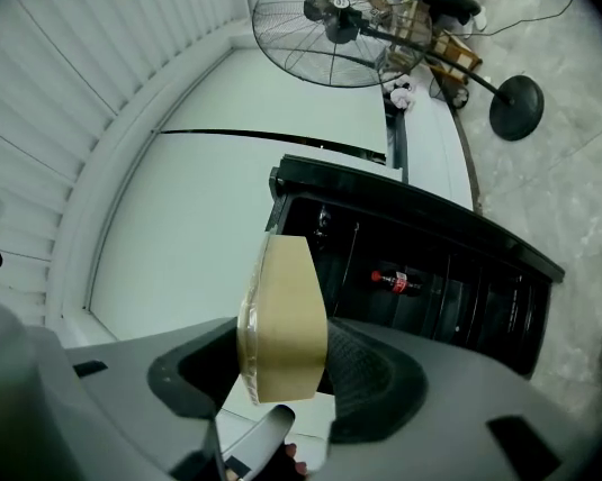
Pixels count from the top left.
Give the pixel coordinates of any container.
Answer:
(281, 319)
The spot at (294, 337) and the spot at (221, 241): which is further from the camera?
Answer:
spot at (221, 241)
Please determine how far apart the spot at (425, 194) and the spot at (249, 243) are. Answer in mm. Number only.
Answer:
808
